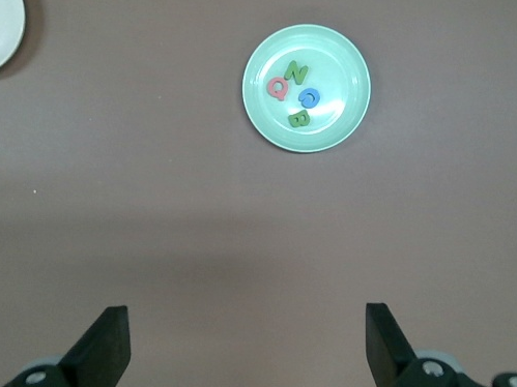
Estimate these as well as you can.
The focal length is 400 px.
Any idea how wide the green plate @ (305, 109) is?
~19.8 cm

